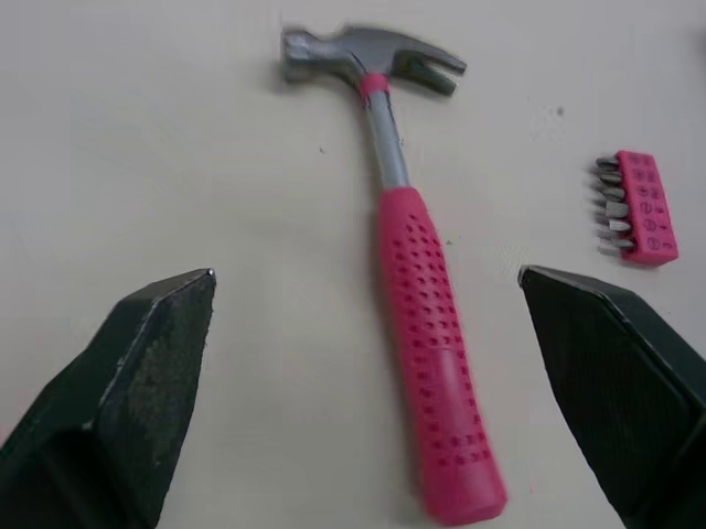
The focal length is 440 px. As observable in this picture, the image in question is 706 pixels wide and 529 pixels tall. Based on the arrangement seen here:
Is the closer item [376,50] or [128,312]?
[128,312]

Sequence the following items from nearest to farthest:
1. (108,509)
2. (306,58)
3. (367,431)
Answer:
(108,509)
(367,431)
(306,58)

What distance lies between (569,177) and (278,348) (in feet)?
0.425

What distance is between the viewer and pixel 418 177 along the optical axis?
158 millimetres

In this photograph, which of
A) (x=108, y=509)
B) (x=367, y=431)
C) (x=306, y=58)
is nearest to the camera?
(x=108, y=509)

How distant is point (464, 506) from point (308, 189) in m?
0.108

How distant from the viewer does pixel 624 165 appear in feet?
0.564

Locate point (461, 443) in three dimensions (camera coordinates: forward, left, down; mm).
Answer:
(116, -29, 48)

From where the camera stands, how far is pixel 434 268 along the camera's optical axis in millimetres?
136

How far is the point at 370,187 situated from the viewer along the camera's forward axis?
0.155 metres

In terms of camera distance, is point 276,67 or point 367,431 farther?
point 276,67

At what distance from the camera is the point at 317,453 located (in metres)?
0.117

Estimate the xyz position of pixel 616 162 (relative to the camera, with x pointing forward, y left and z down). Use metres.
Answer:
(0.175, -0.107, -0.041)

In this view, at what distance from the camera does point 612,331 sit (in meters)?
0.067

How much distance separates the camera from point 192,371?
83mm

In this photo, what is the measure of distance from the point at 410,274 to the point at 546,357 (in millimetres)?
54

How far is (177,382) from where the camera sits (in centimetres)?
7.5

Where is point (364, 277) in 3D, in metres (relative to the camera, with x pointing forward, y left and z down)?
(0.140, -0.003, 0.004)

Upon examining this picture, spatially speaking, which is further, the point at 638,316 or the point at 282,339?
the point at 282,339

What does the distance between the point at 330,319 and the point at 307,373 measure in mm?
18

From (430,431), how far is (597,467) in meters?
0.053

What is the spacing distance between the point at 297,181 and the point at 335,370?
67mm

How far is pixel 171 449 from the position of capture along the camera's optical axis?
72 millimetres
